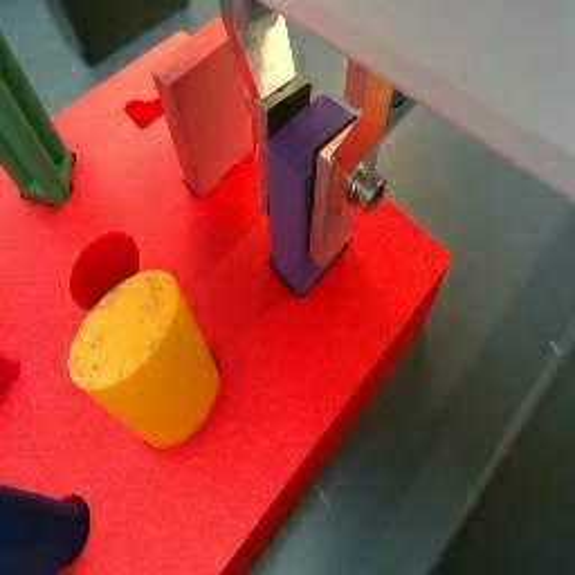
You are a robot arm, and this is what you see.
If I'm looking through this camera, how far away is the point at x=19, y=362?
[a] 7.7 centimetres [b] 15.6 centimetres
b
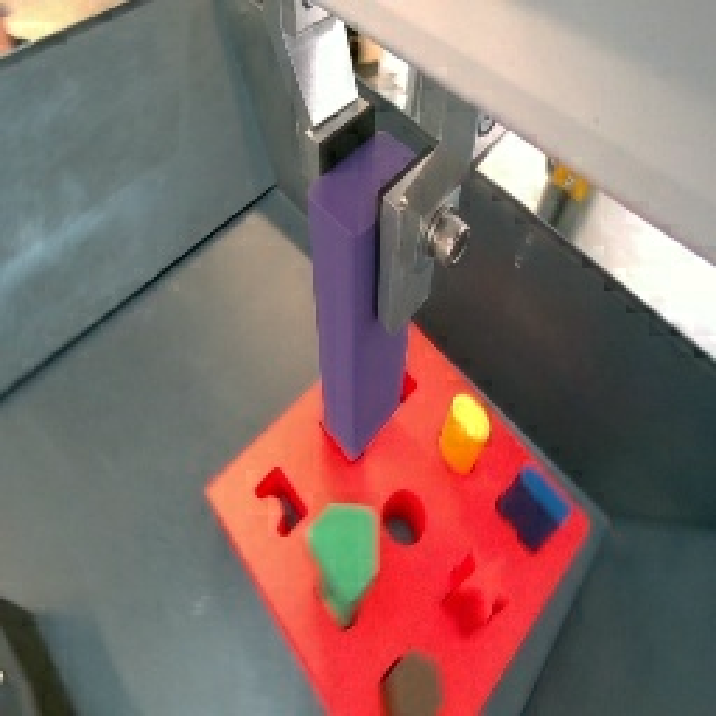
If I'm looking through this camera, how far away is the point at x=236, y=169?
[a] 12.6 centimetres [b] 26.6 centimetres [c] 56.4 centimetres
c
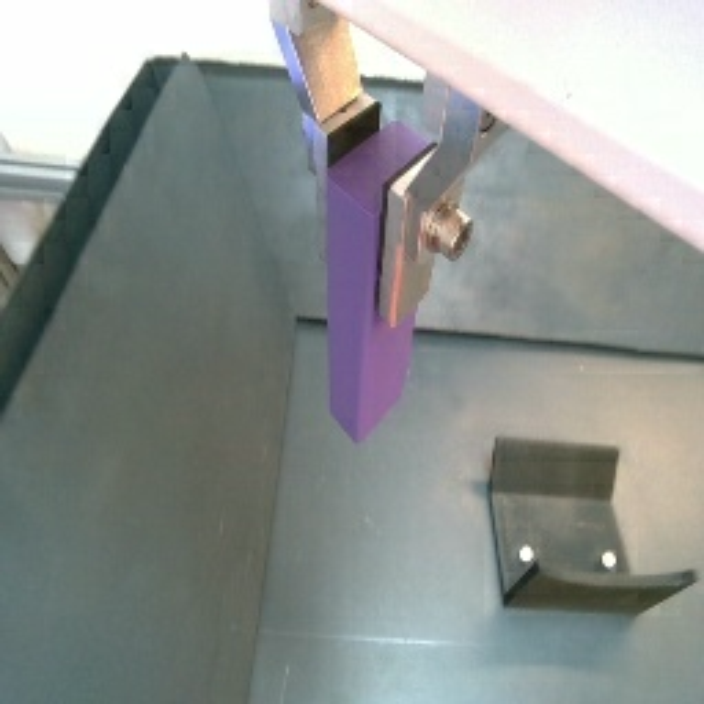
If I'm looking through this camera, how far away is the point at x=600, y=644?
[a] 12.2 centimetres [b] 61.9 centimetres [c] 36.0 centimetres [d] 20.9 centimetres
c
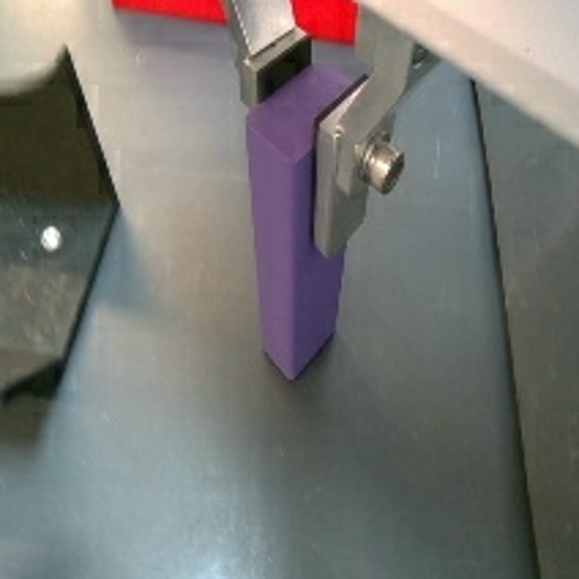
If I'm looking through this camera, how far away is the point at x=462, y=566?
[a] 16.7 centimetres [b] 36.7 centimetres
a
